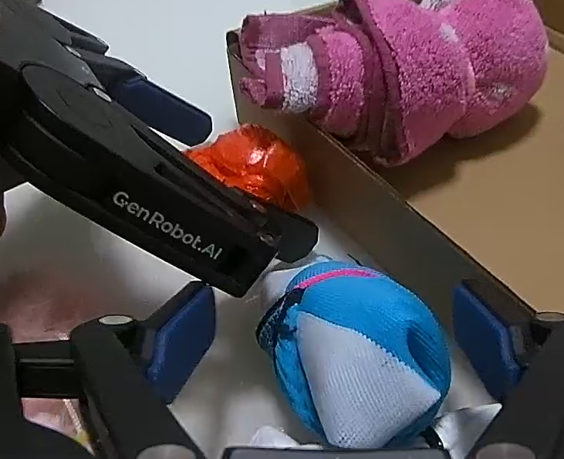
The distance from the camera to the point at (396,213) exceeds that to the point at (151,410) by 4.3 inches.
Taking the point at (151,430) as the reference, the point at (327,287) is farther away by 3.1 inches.
Measured in 3D, the distance from the point at (398,107) to the point at (507,145) is 3.2 inches.
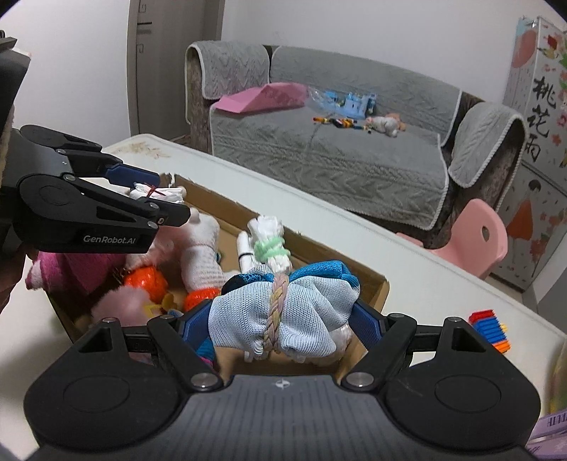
The distance from the camera to the point at (164,152) exceeds that to the point at (332,279) by 15.1 inches.
Taking the point at (86,126) as the reference, the point at (295,19) is farther away by 6.9 inches.
Measured in 3D, the distance from the point at (332,279) to the point at (288,160) is 39.8 inches.
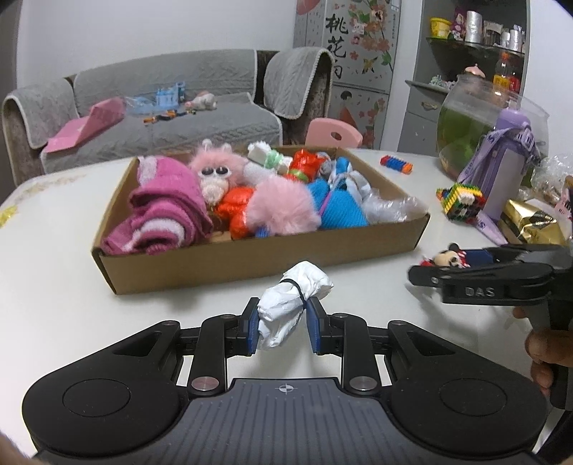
The distance from the camera to the point at (286,63) exceeds that to the point at (217,239) by 29.6 inches.
Taking the point at (290,456) as the reference, the point at (371,27) is farther away by 39.2 inches.
Measured in 3D, the distance from the point at (230,282) to the point at (424,111) is 53.5 inches.
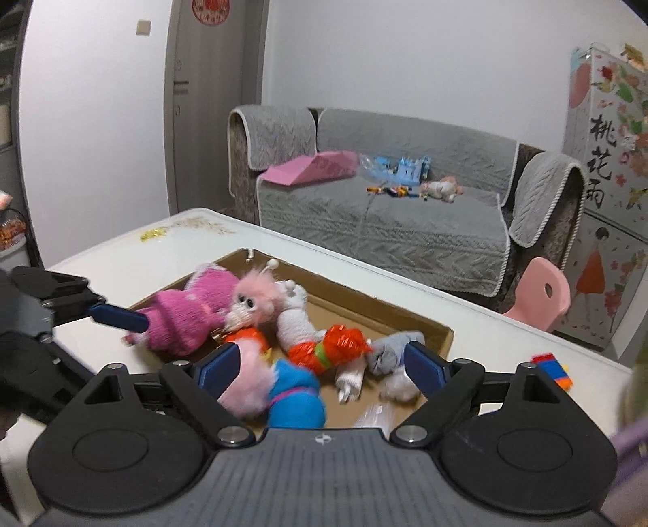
The distance from the camera to the point at (90,176) exceeds that to the point at (534,351) by 29.9 inches.
Taking the point at (463,144) as the reference, the point at (218,151) is farther away by 21.7 inches.
Measured in 3D, the distance from the point at (90,176) to the point at (218,151) is 36.0 inches.
